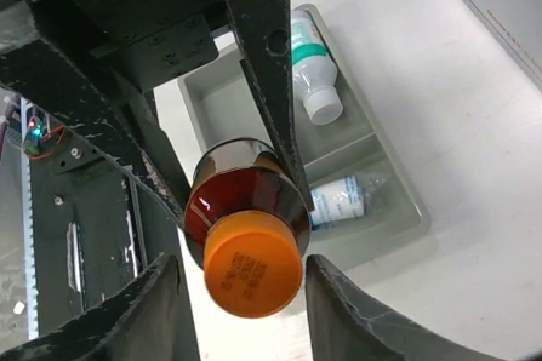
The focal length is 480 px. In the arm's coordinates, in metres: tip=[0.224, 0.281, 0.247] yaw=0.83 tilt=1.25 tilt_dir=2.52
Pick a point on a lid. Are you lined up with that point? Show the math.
Lid: at (252, 265)
Spot straight below the gripper: (242, 263)
Gap right in the picture ≈ 0.008 m
Gap up in the picture ≈ -0.005 m
Picture right, in the arm's axes = (cos(yaw), sin(yaw)) = (cos(0.83), sin(0.83)) = (0.675, 0.738)
Picture up, in the arm's axes = (-sin(yaw), cos(yaw)) = (-0.738, 0.675)
Move = gap right × picture right + gap up × picture up = 0.008 × (0.675, 0.738) + (-0.005) × (-0.738, 0.675) = (0.009, 0.003) m
Target = tip + move = (0.224, 0.281) + (0.009, 0.003) = (0.233, 0.284) m
Length of the move = √(0.009² + 0.003²) = 0.009 m
Lined up (within 0.02 m)? 0.009 < 0.02, so yes
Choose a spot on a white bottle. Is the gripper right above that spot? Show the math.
White bottle: at (314, 69)
Spot straight below the gripper: (242, 263)
Gap right in the picture ≈ -0.006 m (measured parallel to the ground, though from here the point appears right of the landing spot)
Gap up in the picture ≈ 0.203 m
Picture right, in the arm's axes = (cos(yaw), sin(yaw)) = (cos(0.83), sin(0.83)) = (0.675, 0.738)
Picture up, in the arm's axes = (-sin(yaw), cos(yaw)) = (-0.738, 0.675)
Move = gap right × picture right + gap up × picture up = -0.006 × (0.675, 0.738) + 0.203 × (-0.738, 0.675) = (-0.154, 0.133) m
Target = tip + move = (0.224, 0.281) + (-0.154, 0.133) = (0.070, 0.414) m
Length of the move = √((-0.154)² + 0.133²) = 0.203 m
Lined up (within 0.02 m)? 0.203 ≥ 0.02, so no
